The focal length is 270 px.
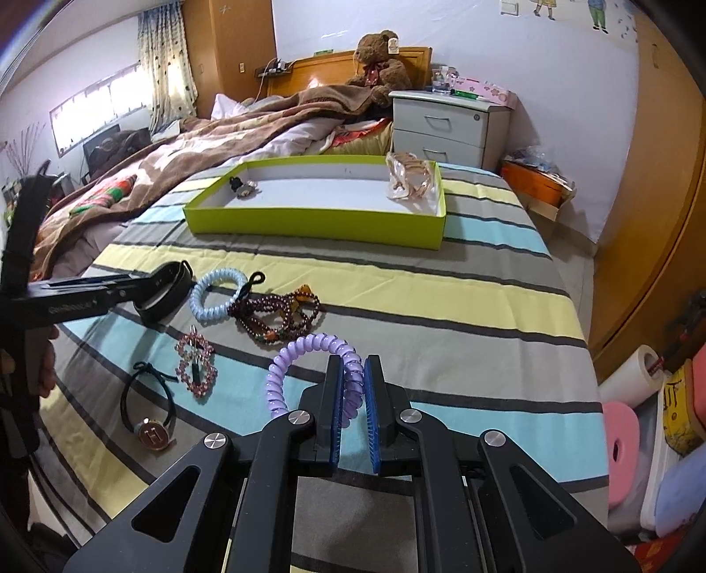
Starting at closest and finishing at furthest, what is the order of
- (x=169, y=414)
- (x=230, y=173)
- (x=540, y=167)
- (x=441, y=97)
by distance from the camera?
(x=169, y=414) < (x=230, y=173) < (x=441, y=97) < (x=540, y=167)

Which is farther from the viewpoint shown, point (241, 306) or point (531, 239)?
point (531, 239)

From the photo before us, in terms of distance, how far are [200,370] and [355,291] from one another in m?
0.122

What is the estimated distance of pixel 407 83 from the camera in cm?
96.4

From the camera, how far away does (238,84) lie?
1542mm

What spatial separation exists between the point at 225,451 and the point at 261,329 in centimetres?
12.1

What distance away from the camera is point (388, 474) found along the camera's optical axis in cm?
6.3

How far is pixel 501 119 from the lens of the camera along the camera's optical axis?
823 mm

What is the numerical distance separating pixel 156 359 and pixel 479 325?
0.764 ft

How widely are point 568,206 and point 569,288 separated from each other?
46.8cm

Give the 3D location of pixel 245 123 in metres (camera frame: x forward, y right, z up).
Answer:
(1.069, -0.522, 0.854)

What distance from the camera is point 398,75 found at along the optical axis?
89.2cm

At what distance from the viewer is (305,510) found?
99 mm

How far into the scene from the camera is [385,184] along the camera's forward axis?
0.322 meters

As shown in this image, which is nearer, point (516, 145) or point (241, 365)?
point (241, 365)

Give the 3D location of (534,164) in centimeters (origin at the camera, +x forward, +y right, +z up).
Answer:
(90.9, 82.2, 59.3)

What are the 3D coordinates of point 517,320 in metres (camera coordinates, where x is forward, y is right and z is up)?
(0.168, 0.119, -0.018)

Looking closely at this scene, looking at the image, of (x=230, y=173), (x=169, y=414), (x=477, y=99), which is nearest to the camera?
(x=169, y=414)

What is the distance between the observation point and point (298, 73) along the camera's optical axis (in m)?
1.485

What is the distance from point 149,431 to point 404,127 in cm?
115.3

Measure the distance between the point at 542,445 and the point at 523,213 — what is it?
26.9 centimetres

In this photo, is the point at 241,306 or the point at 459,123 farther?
the point at 459,123

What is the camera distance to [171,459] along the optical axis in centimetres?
11.2
